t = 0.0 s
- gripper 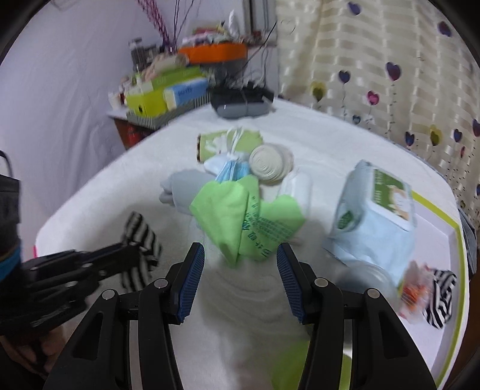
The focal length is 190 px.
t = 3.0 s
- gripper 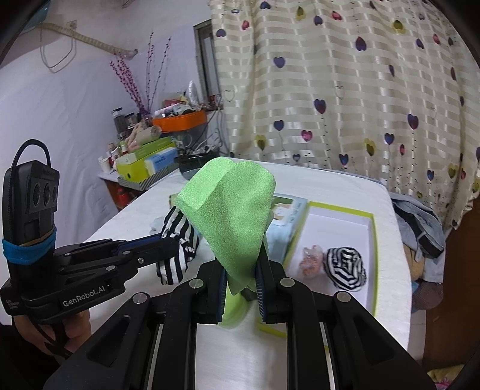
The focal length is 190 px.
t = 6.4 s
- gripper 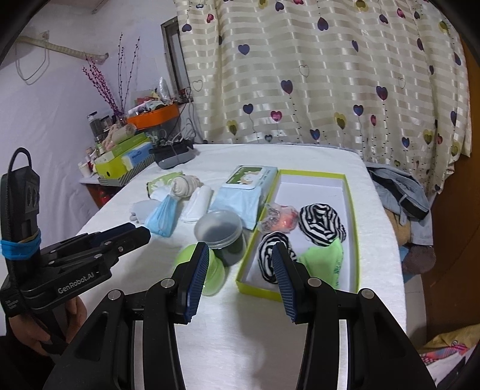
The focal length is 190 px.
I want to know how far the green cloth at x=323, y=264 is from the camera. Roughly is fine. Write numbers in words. two hundred seventeen millimetres
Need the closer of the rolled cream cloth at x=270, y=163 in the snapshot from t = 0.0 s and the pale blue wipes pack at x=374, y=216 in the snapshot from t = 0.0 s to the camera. the pale blue wipes pack
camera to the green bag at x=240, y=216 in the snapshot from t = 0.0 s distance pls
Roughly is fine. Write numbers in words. one hundred seventy-nine millimetres
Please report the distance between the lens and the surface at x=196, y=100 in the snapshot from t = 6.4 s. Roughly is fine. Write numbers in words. six hundred eighty-five millimetres
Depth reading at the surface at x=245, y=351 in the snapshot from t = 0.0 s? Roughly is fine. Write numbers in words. one hundred twenty-three millimetres
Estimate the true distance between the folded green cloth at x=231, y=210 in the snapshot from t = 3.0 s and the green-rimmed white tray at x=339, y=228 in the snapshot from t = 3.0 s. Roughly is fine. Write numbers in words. three hundred thirty-six millimetres
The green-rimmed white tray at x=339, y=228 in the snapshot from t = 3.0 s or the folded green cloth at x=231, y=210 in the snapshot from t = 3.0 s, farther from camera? the green-rimmed white tray
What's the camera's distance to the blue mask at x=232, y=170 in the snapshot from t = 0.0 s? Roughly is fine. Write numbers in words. one hundred eighty-two millimetres
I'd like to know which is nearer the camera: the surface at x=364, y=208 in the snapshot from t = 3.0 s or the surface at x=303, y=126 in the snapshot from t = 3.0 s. the surface at x=364, y=208 in the snapshot from t = 3.0 s
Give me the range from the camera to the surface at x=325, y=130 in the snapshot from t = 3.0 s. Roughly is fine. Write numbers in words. six hundred sixty-seven millimetres
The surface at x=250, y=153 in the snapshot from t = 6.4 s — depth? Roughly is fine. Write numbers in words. five hundred eighty-seven millimetres
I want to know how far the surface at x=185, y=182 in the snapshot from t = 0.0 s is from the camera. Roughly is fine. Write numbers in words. two hundred six millimetres
